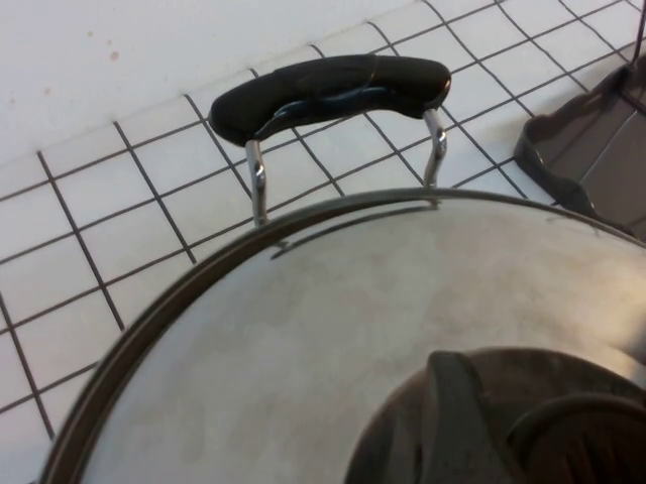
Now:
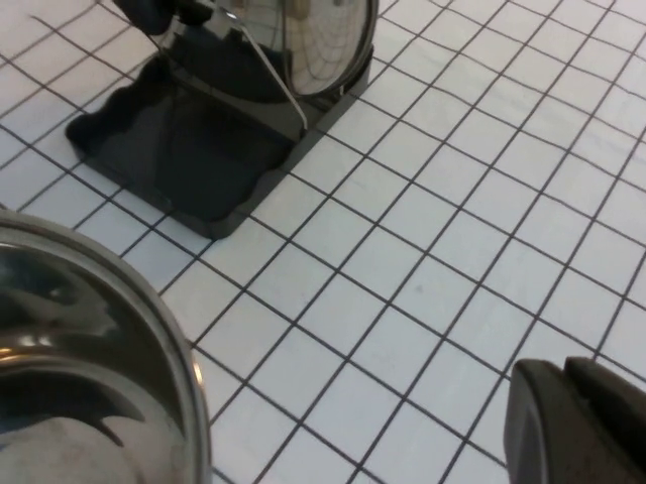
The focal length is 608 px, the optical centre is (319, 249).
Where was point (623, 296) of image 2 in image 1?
out of view
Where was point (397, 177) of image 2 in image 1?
out of view
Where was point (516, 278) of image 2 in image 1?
out of view
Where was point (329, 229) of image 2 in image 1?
out of view
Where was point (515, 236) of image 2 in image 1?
out of view
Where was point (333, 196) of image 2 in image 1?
out of view
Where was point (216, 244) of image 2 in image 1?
out of view
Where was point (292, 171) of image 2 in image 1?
out of view
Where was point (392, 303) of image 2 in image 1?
out of view
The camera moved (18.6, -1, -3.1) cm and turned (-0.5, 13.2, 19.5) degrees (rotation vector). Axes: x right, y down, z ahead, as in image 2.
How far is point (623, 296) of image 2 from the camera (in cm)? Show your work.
Same point in image 1: out of view, so can't triangulate
Estimated depth ≈ 40.8 cm
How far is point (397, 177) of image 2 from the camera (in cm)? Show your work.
Same point in image 1: out of view, so can't triangulate
Estimated depth ≈ 45.6 cm
